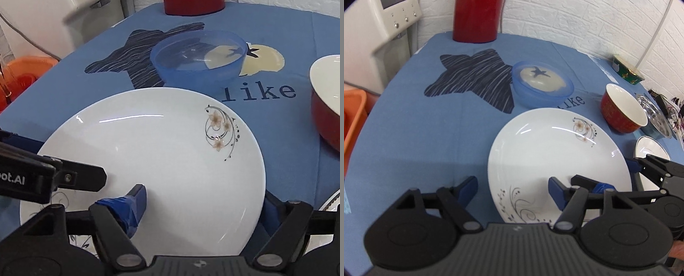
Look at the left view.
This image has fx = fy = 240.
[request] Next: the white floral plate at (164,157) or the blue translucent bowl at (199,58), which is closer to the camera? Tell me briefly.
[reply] The white floral plate, by the look of it.
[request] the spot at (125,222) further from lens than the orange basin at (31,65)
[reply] no
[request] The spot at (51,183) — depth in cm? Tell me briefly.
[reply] 11.6 centimeters or so.
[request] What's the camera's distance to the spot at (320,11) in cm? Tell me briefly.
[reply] 39.8 centimeters, roughly.
